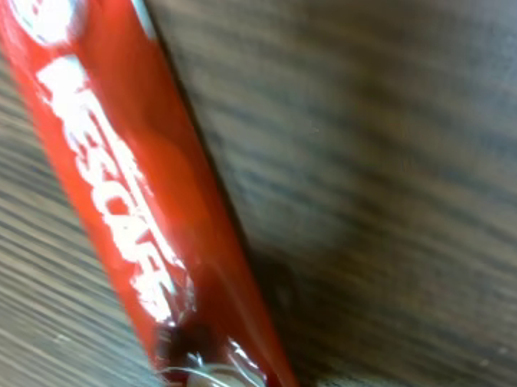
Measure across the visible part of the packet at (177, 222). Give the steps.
Actual span ~ 2.8 cm
Edges: (100, 254), (224, 203)
Span in pixels = sqrt((224 - 100)**2 + (254 - 203)**2) = 134 px
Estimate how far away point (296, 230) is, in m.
0.093
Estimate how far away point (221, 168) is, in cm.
9.4
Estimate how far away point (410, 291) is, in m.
0.090
